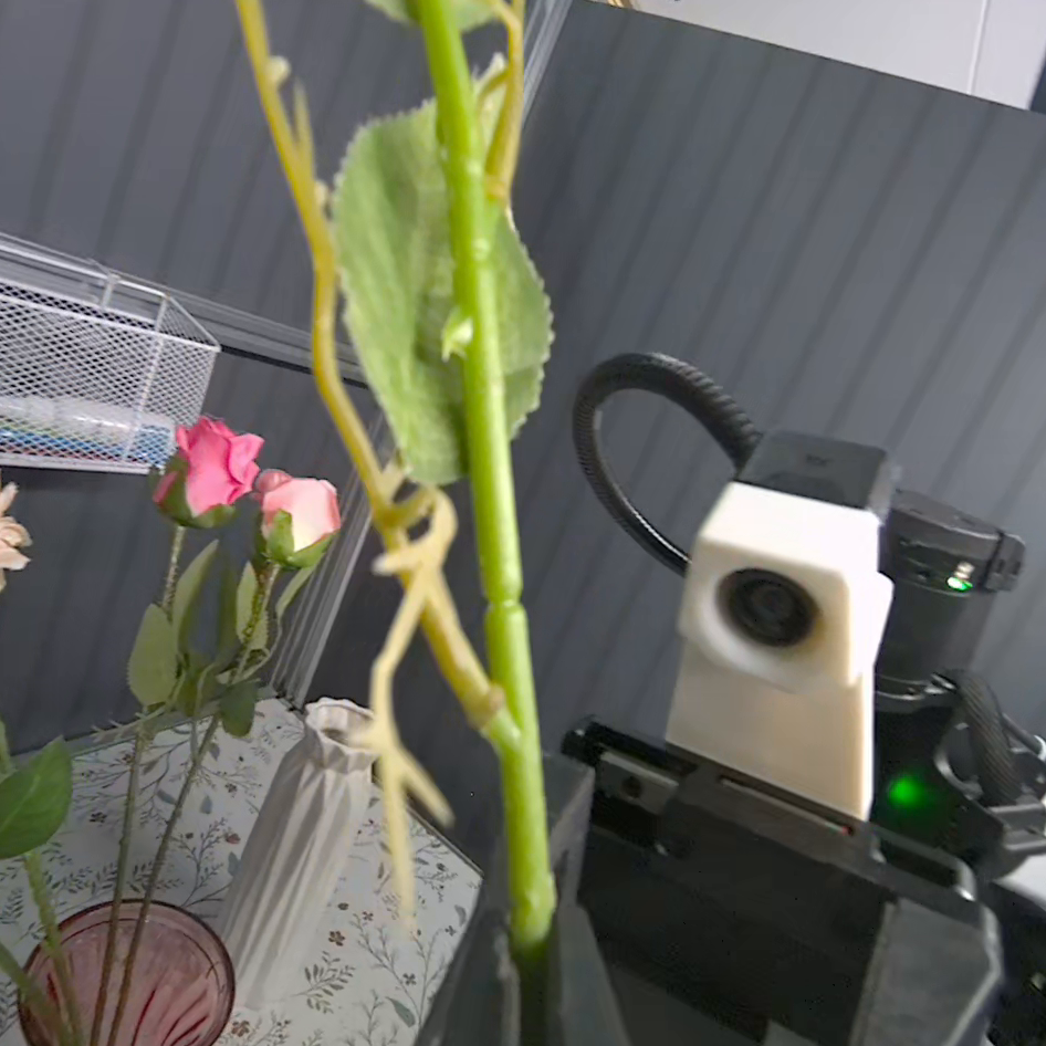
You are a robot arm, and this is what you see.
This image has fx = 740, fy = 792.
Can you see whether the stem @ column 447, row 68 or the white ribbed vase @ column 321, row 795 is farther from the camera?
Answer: white ribbed vase
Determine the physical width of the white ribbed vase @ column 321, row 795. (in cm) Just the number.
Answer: 7.9
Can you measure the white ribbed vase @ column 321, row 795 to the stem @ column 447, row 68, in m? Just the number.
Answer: 0.569
